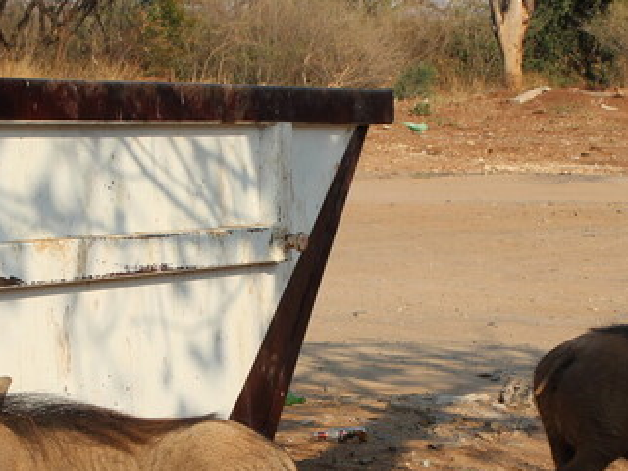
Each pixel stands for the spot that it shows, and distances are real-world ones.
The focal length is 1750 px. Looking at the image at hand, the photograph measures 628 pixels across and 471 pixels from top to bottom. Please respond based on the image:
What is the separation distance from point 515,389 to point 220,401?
281 centimetres

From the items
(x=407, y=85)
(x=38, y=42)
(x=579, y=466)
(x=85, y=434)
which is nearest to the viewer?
(x=85, y=434)

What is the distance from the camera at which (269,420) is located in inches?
279

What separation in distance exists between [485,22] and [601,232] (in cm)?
2103

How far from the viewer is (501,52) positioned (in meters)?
35.2

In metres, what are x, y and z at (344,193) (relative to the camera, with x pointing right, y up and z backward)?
(0.13, 0.17, -7.22)

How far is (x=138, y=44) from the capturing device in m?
25.7

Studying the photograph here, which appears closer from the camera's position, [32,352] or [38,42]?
[32,352]

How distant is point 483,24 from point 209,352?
1203 inches

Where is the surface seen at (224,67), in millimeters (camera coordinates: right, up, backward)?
(-1359, 2557, -26989)

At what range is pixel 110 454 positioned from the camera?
510 centimetres

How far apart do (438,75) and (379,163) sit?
1109cm

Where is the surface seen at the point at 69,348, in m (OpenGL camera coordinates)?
(-0.84, -0.39, -6.03)

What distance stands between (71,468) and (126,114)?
4.83ft

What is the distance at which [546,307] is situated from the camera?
12.5 metres

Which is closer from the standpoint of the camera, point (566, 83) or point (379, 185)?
point (379, 185)

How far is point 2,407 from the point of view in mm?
5258

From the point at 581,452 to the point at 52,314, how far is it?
1931mm

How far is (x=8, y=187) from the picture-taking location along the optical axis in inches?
225

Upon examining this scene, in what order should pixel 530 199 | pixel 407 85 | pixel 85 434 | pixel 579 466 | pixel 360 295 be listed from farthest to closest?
pixel 407 85, pixel 530 199, pixel 360 295, pixel 579 466, pixel 85 434

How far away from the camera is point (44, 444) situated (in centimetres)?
519

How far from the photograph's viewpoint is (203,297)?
6.57 m

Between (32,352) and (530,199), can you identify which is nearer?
(32,352)
